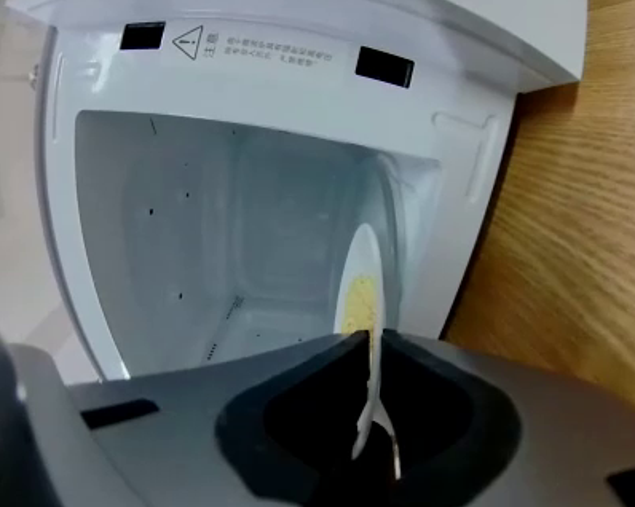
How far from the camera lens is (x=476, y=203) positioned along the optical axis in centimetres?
9.5

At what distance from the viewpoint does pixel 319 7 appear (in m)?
0.05

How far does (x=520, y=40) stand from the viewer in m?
0.04

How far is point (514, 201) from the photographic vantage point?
96 millimetres

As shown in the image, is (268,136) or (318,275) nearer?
(268,136)

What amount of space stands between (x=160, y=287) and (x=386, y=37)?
29.3cm

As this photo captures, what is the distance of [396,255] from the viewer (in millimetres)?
130

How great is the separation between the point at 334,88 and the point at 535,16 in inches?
2.96

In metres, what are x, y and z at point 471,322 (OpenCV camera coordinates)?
(0.092, 0.046, 0.128)

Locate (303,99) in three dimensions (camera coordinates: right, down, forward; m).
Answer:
(-0.007, -0.056, 0.079)

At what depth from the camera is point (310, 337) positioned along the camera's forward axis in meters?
0.38

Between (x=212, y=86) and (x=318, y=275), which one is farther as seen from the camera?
(x=318, y=275)

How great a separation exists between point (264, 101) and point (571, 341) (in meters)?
0.15

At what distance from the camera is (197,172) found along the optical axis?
257 millimetres

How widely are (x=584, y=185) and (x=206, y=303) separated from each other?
1.294 ft

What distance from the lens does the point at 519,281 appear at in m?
0.09

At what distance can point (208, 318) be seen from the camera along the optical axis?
338mm

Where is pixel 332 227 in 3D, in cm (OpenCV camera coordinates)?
(2.2, -4.0, 36.9)

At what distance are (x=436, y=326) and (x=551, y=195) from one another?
94 mm

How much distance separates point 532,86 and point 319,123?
0.09 m

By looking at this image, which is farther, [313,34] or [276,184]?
[276,184]

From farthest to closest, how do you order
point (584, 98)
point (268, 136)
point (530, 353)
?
point (268, 136) → point (530, 353) → point (584, 98)

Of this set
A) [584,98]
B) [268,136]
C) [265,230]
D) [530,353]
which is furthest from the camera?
[265,230]
